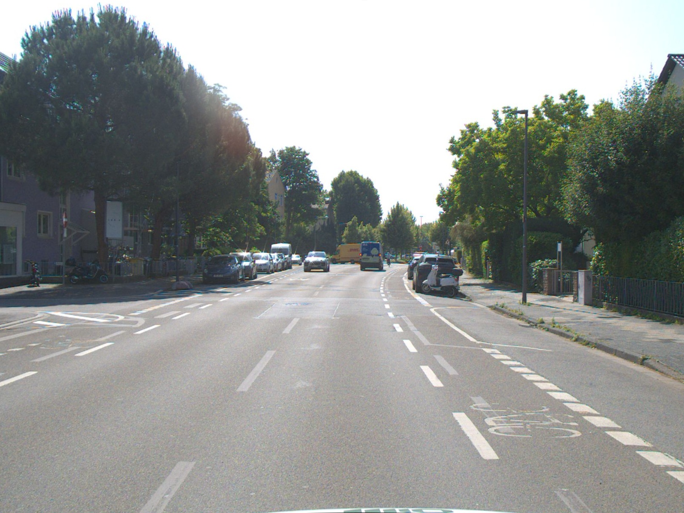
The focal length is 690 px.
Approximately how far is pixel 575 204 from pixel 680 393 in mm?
13679

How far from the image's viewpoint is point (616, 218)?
19600mm

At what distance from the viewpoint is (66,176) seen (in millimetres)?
30619

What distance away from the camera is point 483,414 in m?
6.54

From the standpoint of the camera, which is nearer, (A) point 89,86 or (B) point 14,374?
(B) point 14,374

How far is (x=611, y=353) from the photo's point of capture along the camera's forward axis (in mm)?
11475

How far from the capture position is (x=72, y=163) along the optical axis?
2861cm

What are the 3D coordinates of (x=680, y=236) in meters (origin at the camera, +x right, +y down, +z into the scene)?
(8.11, -0.46, 16.30)

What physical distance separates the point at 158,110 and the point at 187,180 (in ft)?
22.8

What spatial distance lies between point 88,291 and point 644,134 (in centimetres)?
2058

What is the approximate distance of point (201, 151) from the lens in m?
36.0

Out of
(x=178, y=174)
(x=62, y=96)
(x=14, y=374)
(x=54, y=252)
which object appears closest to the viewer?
(x=14, y=374)

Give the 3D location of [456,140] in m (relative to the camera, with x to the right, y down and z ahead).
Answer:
(6.49, -6.27, 39.02)

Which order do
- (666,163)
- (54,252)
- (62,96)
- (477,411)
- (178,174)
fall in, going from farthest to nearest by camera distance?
(54,252), (178,174), (62,96), (666,163), (477,411)

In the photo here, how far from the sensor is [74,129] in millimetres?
28391

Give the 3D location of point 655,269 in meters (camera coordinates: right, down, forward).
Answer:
(8.14, 0.33, 17.66)

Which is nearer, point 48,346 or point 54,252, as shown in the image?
point 48,346

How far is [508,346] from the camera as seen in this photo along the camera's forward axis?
11.7m

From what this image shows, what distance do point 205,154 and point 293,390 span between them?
29813 mm

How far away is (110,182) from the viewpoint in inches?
1213

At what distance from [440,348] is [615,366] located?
8.88 ft

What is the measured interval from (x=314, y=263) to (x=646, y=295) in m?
43.2

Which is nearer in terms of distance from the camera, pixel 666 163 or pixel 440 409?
pixel 440 409
